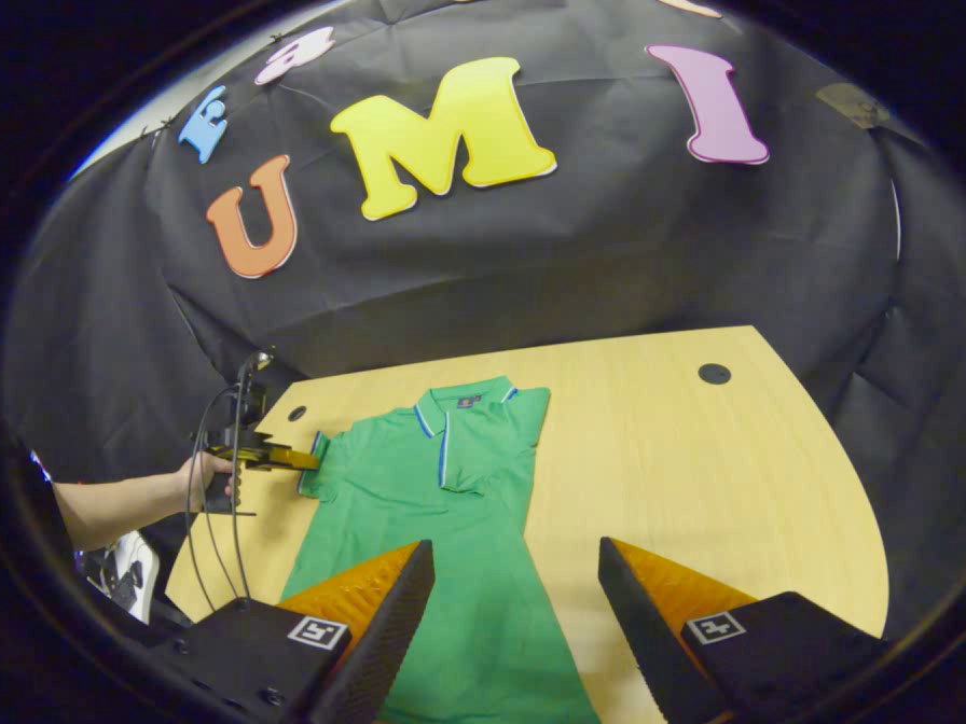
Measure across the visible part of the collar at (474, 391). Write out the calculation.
Actual size ≈ 16.9 cm
Edges: (418, 419), (505, 376)
Size in the image = √((505 - 418)² + (419 - 376)²) = 97 px
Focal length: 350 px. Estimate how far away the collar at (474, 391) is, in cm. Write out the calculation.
Distance from the camera = focal length · actual size / size in the image = 350 · 16.9 / 97 = 61.0 cm
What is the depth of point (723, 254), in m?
0.458
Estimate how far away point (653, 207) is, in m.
0.430
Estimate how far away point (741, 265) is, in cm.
46.3
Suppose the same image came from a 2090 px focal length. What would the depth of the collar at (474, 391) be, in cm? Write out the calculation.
Distance from the camera = focal length · actual size / size in the image = 2090 · 16.9 / 97 = 364.1 cm
